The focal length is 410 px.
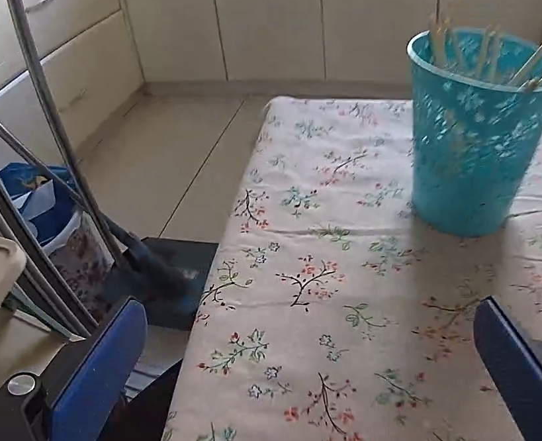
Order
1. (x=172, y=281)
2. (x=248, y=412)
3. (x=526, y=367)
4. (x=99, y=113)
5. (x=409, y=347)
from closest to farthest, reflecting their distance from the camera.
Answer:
(x=526, y=367)
(x=248, y=412)
(x=409, y=347)
(x=172, y=281)
(x=99, y=113)

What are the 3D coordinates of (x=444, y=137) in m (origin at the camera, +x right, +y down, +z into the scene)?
(0.133, -0.063, 0.290)

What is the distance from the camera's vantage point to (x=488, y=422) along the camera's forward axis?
0.733 feet

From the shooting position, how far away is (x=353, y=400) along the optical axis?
25.5 cm

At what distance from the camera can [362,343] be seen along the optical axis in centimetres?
28.9

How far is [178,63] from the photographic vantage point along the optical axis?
1.457 meters

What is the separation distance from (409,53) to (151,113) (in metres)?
1.380

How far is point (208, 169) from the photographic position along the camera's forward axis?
1.216 meters

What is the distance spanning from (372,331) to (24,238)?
474mm

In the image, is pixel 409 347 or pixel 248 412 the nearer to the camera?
pixel 248 412

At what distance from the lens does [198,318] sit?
0.321 m

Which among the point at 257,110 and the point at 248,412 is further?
the point at 257,110

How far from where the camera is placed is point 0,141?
0.920 m

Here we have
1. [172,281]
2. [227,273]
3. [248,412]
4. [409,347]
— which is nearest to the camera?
[248,412]

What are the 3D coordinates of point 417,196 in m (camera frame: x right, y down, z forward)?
(0.138, -0.022, 0.367)

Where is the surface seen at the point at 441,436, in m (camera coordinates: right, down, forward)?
(0.107, 0.145, 0.225)

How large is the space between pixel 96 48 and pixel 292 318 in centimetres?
130.8

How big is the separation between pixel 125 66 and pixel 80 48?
264 mm

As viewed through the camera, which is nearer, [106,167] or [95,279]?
[95,279]

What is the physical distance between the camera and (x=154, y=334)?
0.816 meters

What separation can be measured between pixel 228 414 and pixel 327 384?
0.235 feet

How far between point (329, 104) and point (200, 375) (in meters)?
0.397

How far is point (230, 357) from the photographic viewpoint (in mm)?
290
